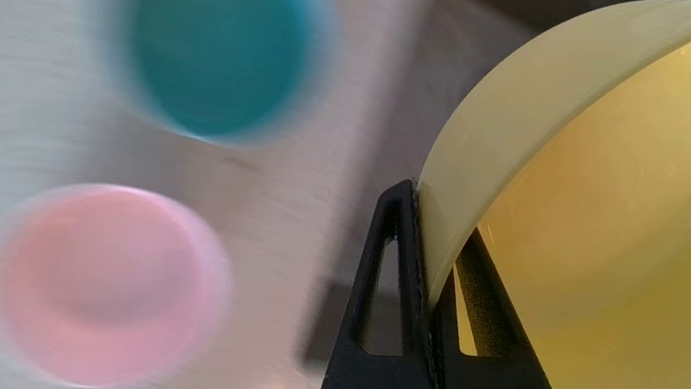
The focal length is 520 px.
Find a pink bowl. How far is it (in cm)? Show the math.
Location: (111, 278)
Edge pixels: (90, 386), (129, 188)
Apparent size = √((129 - 90)² + (386 - 188)²) = 202 px
True size ≈ 11.8 cm
Depth = focal length · true size / apparent size = 520 · 11.8 / 202 = 30.4 cm
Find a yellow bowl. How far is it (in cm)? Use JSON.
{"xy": [651, 155], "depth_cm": 15.3}
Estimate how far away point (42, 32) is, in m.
0.280
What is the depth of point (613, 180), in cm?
15.9
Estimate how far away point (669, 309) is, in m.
0.164
